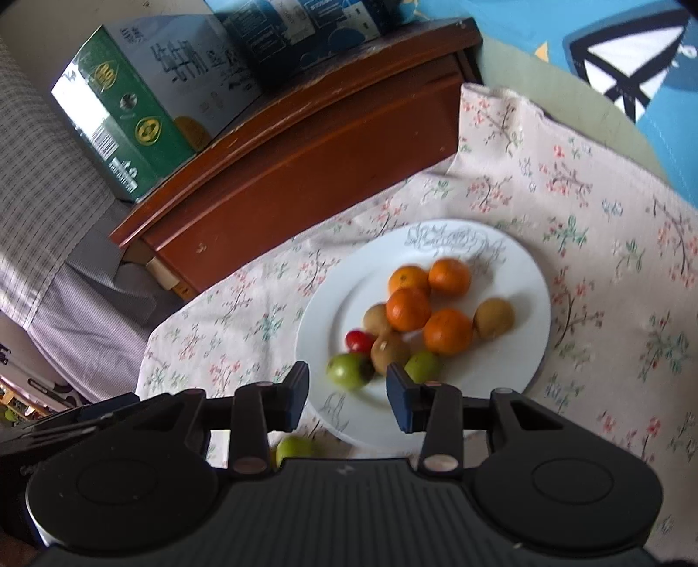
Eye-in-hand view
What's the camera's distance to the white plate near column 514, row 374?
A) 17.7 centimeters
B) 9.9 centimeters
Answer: A
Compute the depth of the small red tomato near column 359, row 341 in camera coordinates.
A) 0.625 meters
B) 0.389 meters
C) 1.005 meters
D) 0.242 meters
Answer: D
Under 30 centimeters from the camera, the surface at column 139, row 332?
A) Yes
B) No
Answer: B
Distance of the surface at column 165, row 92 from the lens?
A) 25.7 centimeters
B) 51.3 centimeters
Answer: A
